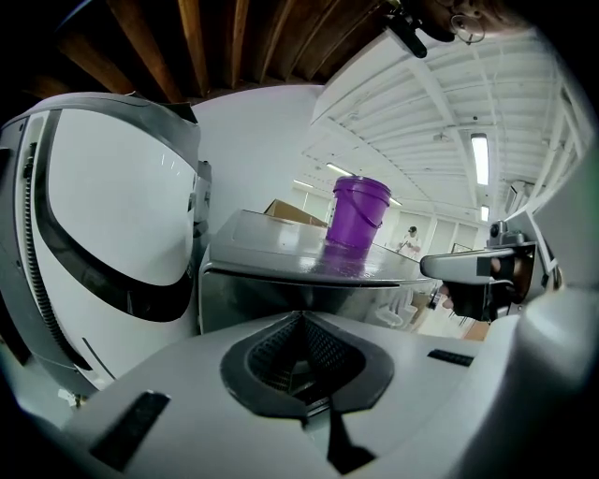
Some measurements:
Is the surface at (384,141) more remote from the camera than the purple bucket seen at (357,213)? It may not be in the frame, in which case answer "null". Answer: Yes
Looking at this photo, is the surface at (364,170) farther from the camera than the surface at (414,204)? Answer: No
